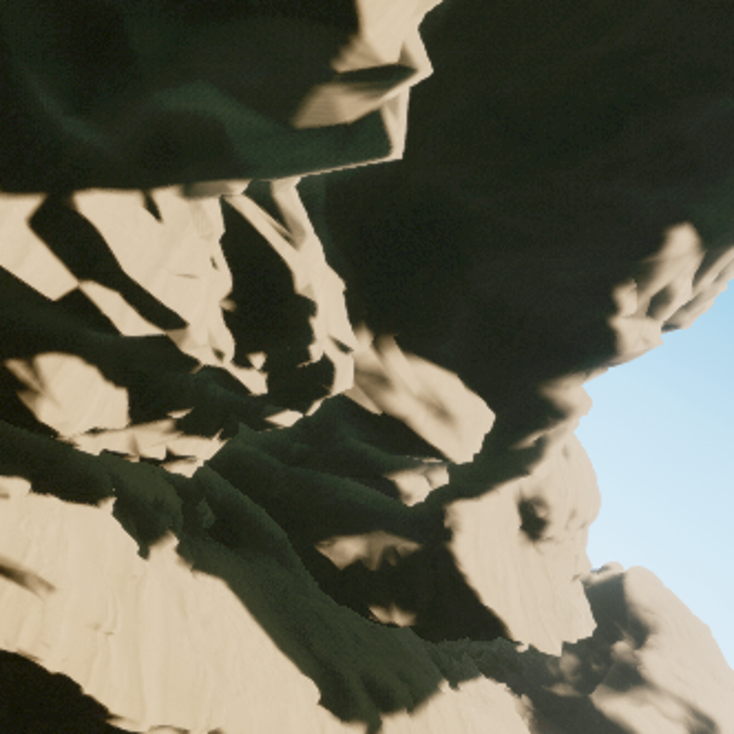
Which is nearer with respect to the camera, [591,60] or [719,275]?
[591,60]

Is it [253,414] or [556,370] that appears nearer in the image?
[253,414]

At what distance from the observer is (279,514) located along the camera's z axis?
3161 cm

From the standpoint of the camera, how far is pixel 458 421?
942 inches

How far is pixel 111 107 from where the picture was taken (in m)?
8.53

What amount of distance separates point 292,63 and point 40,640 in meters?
11.9

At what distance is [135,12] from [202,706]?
16.9m

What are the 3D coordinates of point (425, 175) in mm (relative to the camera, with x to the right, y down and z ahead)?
(1996, -6474, 22936)

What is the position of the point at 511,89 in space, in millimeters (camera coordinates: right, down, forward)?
(4449, -8534, 20373)

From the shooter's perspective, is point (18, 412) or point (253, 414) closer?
point (18, 412)

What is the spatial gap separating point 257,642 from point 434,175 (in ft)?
55.7

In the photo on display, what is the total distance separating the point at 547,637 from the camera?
30.6 metres

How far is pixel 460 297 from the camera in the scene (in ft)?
77.1

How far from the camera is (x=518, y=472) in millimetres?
32426

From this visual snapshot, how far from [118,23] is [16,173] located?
3151 mm

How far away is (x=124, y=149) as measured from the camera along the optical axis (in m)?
10.2

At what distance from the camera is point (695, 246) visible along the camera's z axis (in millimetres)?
25721

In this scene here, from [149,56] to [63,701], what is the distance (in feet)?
44.2

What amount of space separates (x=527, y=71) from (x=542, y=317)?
9.87m

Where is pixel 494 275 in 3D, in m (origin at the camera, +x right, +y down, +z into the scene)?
(4.75, -3.48, 25.58)

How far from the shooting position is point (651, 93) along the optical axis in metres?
20.4

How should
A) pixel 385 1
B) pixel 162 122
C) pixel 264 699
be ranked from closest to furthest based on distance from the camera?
pixel 385 1 → pixel 162 122 → pixel 264 699

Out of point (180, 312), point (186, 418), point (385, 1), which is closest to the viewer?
point (385, 1)
